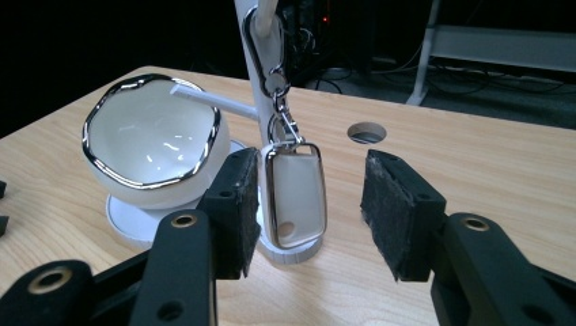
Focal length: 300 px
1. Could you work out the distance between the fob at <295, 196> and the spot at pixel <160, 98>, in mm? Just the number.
203
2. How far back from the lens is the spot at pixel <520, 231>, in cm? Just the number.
25
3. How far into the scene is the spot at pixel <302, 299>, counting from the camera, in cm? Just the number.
23
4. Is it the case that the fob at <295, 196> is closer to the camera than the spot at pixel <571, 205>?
Yes.
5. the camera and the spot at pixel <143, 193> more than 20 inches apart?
No.
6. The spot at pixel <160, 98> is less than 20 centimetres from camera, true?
No.
